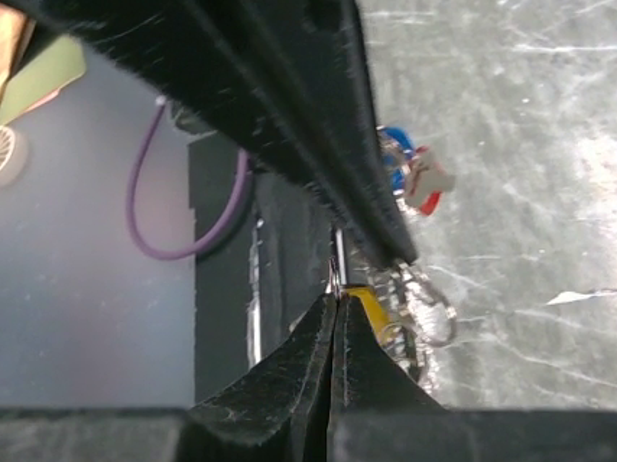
Q: Could you estimate how far pixel 328,275 is from the camera? I need it in centimeters. Round it.
A: 41 cm
Q: Can you measure pixel 195,237 to pixel 120,149? I need it in centimeters. Round it.
A: 14 cm
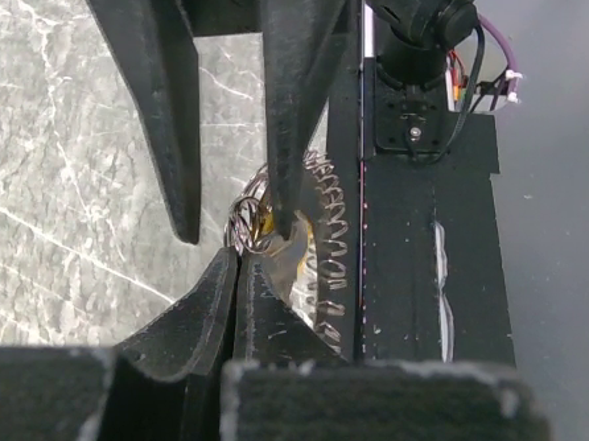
Q: Could you estimate how far pixel 73,91 is from the camera? I need it in centimeters. Round it.
A: 52 cm
Q: Can you measure pixel 194,82 to pixel 70,155? I need it in centimeters. Round it.
A: 37 cm
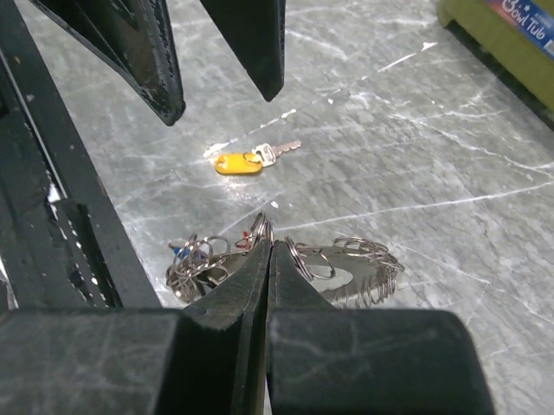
Q: Could you estimate how far pixel 63,72 is from the camera? I need it in centimeters. Round it.
A: 38 cm
Q: Can you measure pixel 162,181 to pixel 236,108? I need it in centimeters. Round it.
A: 11 cm
